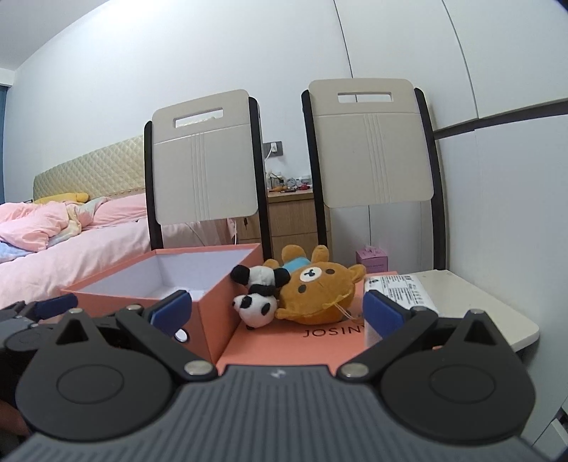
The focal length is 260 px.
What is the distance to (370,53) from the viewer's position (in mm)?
981

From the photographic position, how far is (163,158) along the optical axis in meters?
0.679

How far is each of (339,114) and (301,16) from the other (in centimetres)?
131.4

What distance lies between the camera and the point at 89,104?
4.961 ft

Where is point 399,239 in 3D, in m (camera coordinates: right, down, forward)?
(0.525, 0.043, 1.051)

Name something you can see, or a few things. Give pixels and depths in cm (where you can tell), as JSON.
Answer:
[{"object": "labelled packet", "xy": [401, 289], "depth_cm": 31.5}, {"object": "panda toy", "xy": [257, 295], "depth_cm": 37.9}, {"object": "bear toy", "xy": [320, 291], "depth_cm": 36.0}, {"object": "bed", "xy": [71, 245]}, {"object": "open box", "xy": [213, 312], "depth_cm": 33.4}]

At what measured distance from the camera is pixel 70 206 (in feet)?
3.236

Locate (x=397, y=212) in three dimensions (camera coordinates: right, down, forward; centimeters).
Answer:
(51.4, -7.1, 104.9)

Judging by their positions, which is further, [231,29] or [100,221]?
[231,29]

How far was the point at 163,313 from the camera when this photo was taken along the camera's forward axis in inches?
4.01

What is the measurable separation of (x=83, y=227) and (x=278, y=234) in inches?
37.33

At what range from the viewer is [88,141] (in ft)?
5.095

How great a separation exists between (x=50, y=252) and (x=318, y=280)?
586 mm

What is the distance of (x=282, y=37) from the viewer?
1.369m

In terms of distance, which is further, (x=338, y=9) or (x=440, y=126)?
(x=338, y=9)

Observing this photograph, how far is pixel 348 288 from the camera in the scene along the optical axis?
36.6 cm

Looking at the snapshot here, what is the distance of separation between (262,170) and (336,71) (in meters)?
1.173

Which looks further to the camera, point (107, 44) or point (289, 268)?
point (107, 44)
